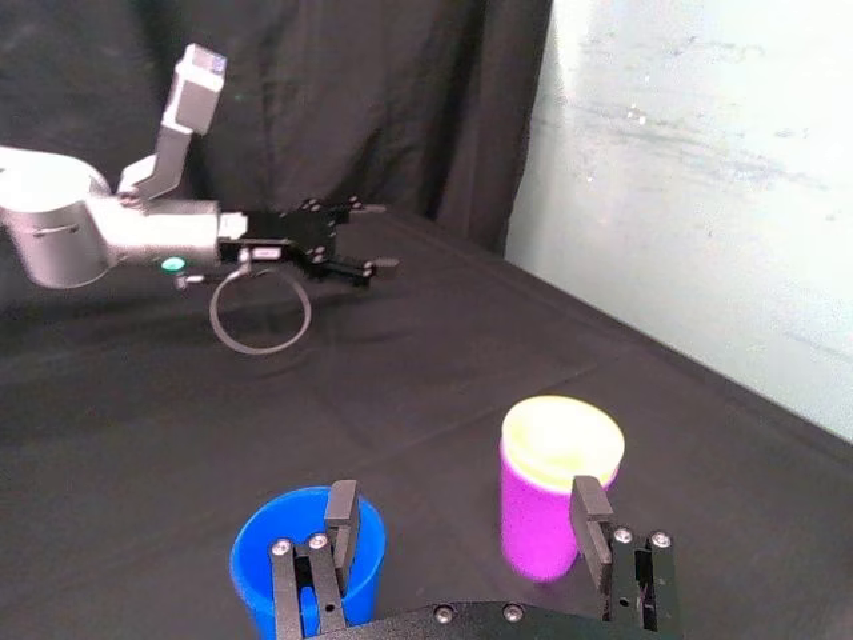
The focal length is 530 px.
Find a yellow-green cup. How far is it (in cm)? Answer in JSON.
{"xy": [560, 434], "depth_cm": 28.8}
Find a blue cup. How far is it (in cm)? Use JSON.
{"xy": [269, 522], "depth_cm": 24.5}
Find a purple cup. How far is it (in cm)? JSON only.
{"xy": [547, 514], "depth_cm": 26.7}
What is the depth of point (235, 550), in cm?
21.9
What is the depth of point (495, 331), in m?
0.569
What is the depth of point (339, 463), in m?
0.384
